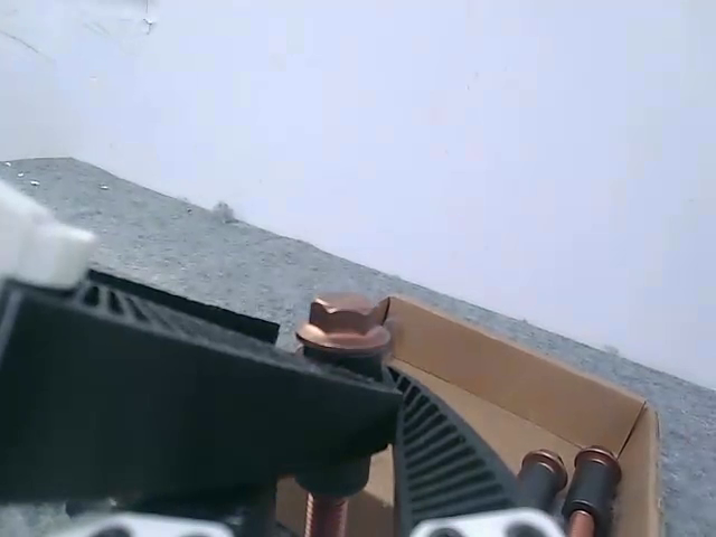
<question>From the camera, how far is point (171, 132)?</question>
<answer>21.1 in.</answer>
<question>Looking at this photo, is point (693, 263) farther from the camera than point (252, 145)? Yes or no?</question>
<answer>No.</answer>
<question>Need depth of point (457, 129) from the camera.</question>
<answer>15.9 in.</answer>
